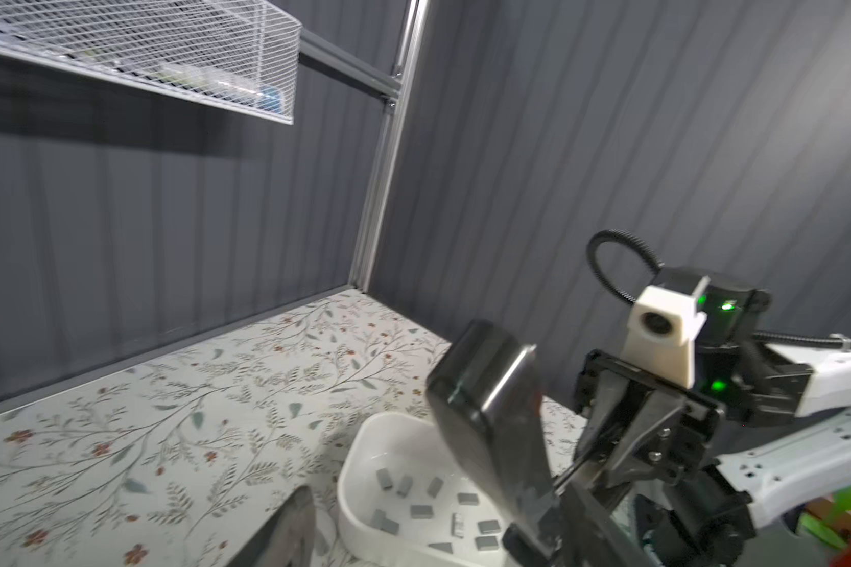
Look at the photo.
Q: Does the stapler at (x=488, y=404) fail to be farther from the camera than the staples at (x=421, y=511)?
A: Yes
Q: If the camera's view of one object were obstructed by the other after lining them up, which would be getting obstructed, the staples at (x=421, y=511) or the stapler at (x=488, y=404)?
A: The staples
